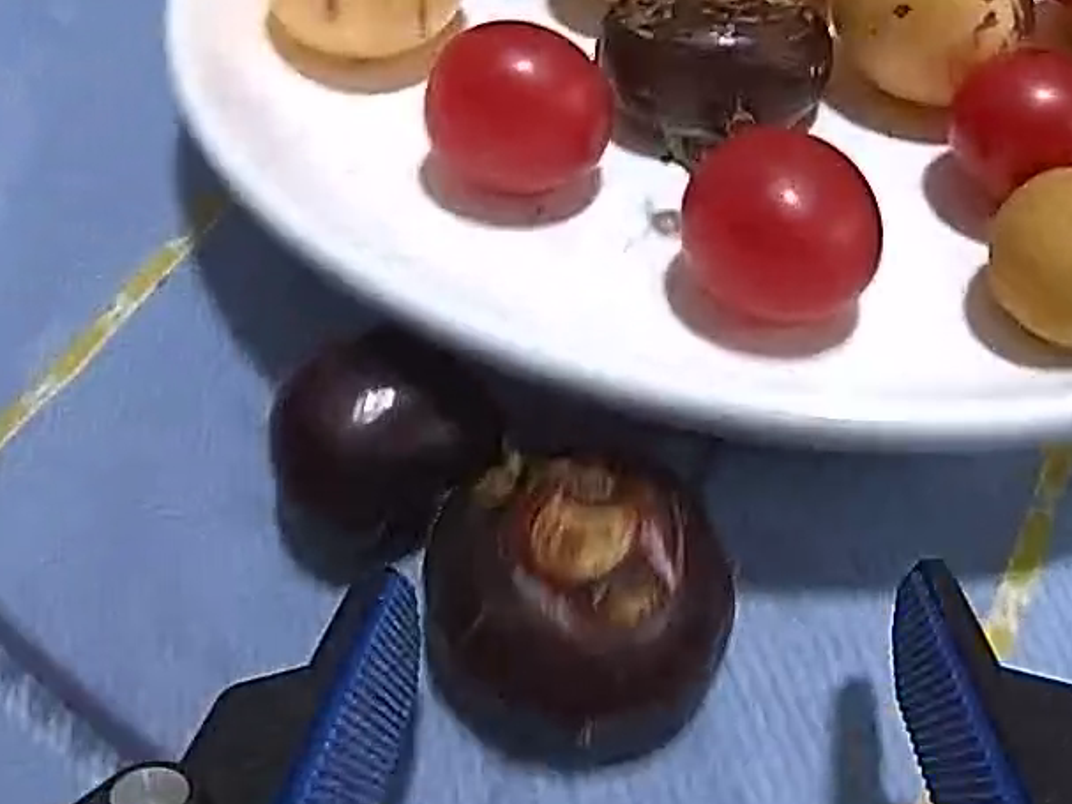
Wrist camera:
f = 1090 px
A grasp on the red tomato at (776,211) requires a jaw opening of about 29 mm.
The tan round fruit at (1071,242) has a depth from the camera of 154 mm.
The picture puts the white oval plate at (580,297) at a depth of 172 mm.
